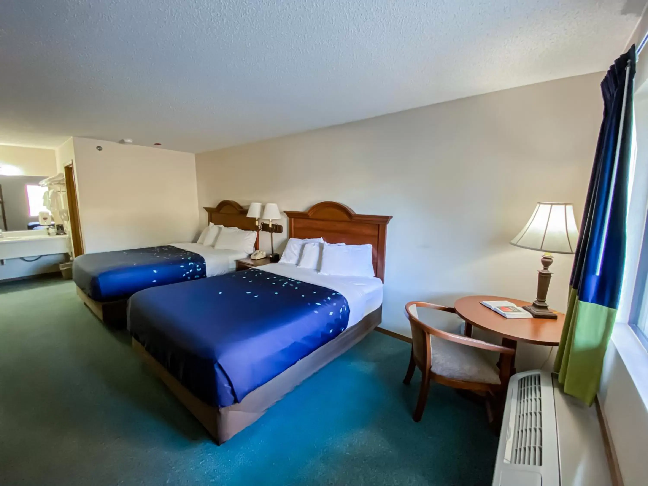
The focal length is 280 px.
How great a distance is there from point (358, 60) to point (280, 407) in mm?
2356

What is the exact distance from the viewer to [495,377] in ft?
5.61

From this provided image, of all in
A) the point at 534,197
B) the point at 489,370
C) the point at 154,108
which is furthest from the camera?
the point at 154,108

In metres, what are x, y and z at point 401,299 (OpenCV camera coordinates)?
(0.81, 0.59, 2.91)

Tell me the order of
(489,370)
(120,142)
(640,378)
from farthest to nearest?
(120,142) > (489,370) > (640,378)

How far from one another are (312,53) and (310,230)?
2133 millimetres

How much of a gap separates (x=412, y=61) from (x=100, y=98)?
2.59 m

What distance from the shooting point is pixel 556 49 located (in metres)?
1.60

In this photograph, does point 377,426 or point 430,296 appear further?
point 430,296

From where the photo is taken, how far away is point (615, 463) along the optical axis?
106 cm

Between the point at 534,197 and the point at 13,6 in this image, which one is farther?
the point at 534,197

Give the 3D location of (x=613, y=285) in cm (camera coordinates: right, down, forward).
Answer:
(131, 19, 126)

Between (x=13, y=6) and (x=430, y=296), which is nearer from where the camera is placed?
(x=13, y=6)

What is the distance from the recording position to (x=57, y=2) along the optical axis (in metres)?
1.25

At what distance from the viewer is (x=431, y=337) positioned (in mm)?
2016

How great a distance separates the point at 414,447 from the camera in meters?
1.65

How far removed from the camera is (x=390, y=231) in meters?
2.91

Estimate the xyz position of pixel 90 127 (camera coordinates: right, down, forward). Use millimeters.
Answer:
(-2825, -1400, 3379)

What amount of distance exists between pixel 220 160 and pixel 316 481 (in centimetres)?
463

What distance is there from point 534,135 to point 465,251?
1011 mm

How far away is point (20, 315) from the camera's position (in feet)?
10.8

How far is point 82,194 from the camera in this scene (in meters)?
4.08

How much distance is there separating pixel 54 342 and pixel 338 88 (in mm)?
3539
